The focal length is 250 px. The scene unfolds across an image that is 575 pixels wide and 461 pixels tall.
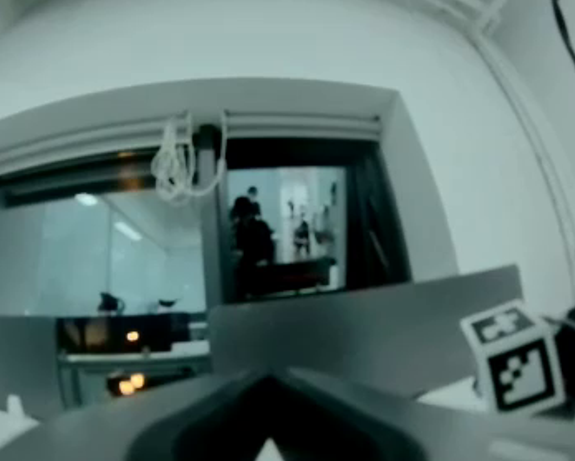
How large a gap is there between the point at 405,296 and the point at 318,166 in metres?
0.985

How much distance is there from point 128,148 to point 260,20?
825 millimetres

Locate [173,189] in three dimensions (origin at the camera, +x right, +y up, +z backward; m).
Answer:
(-0.395, 0.146, -0.812)

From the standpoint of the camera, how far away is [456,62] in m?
1.237

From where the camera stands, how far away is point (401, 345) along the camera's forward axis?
1.501 ft

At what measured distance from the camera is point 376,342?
1.486 feet

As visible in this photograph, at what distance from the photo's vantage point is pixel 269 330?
433 mm

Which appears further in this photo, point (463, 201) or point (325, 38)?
point (325, 38)

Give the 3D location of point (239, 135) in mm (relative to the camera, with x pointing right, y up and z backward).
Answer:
(-190, 390, -971)

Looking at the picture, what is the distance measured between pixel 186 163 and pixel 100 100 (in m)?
0.408

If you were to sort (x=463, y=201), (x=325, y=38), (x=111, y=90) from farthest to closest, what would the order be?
(x=325, y=38) → (x=463, y=201) → (x=111, y=90)

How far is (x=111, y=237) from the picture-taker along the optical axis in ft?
3.793

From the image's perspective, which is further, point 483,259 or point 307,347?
point 483,259

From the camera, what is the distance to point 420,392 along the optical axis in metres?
0.438

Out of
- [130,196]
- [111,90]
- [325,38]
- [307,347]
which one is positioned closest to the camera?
[307,347]

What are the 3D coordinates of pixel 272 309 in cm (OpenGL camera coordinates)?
(-2.6, -14.6, -44.4)

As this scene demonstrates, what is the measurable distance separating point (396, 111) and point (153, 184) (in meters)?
1.209

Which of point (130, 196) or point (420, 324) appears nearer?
point (420, 324)

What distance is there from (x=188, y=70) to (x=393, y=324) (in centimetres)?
100.3

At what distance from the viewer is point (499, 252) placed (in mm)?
818

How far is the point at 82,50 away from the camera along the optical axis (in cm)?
75.3

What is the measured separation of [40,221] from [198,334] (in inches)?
45.41

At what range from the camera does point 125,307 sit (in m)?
1.100
